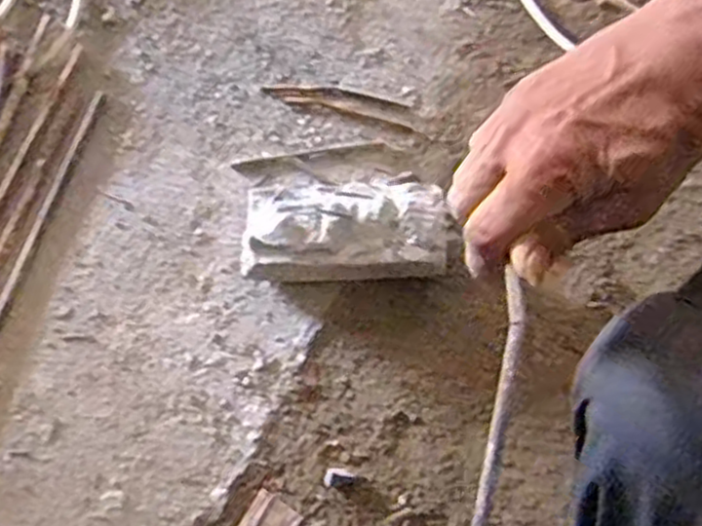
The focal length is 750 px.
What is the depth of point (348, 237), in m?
0.66
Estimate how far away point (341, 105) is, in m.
0.77
